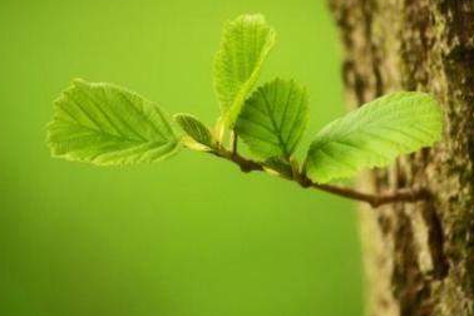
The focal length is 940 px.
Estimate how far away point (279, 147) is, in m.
0.283
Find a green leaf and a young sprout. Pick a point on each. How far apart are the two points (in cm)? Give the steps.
Green leaf: pixel (374, 136), depth: about 27.8 cm
Young sprout: pixel (247, 121), depth: about 28.0 cm
Difference across the image: about 3.8 cm
Depth difference = 28.0 - 27.8 = 0.2 cm
Total distance = sqrt(difference across the image^2 + depth difference^2) = sqrt(3.8^2 + 0.2^2) = 3.8 cm
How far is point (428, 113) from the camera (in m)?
0.276
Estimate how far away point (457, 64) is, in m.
0.313
